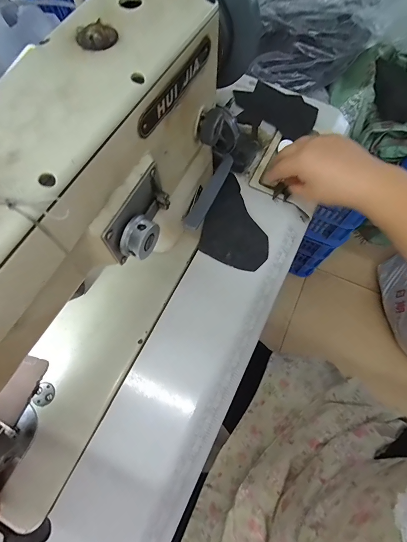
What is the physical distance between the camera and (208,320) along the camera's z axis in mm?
383

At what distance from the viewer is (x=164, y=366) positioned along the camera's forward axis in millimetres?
360

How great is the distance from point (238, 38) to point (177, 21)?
119mm

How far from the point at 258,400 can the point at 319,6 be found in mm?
689

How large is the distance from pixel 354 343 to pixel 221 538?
800mm

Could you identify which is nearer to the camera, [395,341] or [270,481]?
[270,481]

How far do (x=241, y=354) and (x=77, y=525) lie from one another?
24.2 cm

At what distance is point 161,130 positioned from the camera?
253 millimetres

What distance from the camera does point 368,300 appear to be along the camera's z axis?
1.074 meters

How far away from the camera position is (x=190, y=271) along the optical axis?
399mm

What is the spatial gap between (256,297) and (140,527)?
0.908ft

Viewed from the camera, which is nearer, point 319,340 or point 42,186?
point 42,186

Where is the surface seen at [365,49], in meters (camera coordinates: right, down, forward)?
(0.322, -0.439, 0.598)

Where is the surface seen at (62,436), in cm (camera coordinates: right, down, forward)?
(-15.2, 17.9, 32.7)

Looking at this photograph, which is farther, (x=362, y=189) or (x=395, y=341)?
(x=395, y=341)

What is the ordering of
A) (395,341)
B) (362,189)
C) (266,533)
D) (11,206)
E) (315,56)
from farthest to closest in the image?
(395,341) → (315,56) → (266,533) → (362,189) → (11,206)

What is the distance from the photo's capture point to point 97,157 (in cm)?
20.0

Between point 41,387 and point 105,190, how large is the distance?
0.254 metres

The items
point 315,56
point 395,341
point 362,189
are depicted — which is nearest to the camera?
point 362,189

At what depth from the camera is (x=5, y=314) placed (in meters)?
0.194

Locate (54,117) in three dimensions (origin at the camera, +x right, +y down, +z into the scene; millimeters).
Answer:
(-93, -96, 187)

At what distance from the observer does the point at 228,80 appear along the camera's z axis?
349 mm

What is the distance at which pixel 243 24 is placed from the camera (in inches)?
11.86
